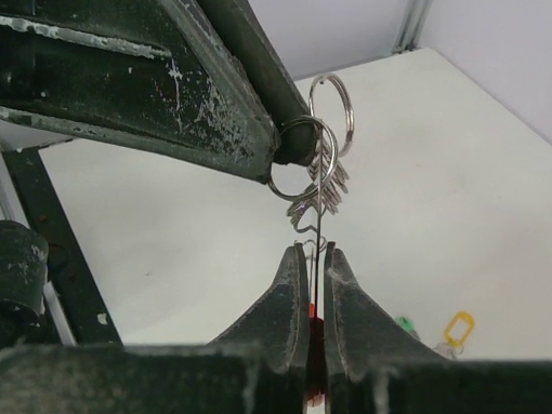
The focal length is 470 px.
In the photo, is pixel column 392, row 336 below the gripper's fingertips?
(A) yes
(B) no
(A) yes

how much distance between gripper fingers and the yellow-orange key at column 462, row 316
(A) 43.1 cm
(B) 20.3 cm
(A) 43.1 cm

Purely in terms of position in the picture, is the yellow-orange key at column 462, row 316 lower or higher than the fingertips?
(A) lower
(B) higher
(A) lower

